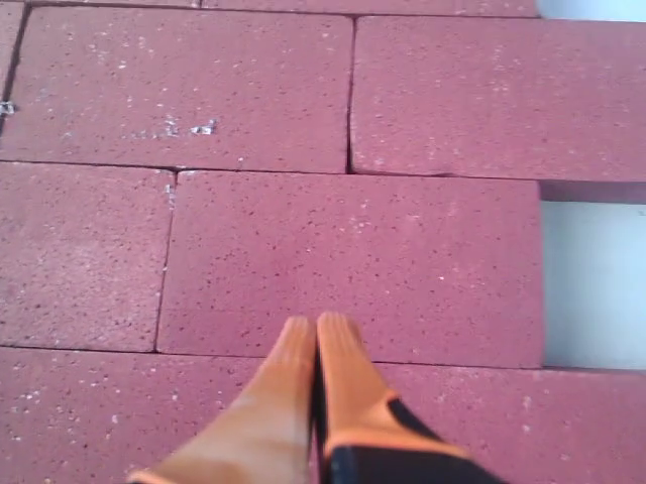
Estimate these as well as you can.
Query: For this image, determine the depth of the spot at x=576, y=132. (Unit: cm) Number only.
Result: 33.8
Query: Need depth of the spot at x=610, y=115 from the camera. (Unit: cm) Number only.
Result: 34.0
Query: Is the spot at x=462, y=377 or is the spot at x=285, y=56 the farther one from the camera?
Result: spot at x=285, y=56
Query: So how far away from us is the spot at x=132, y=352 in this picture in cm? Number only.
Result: 31.4
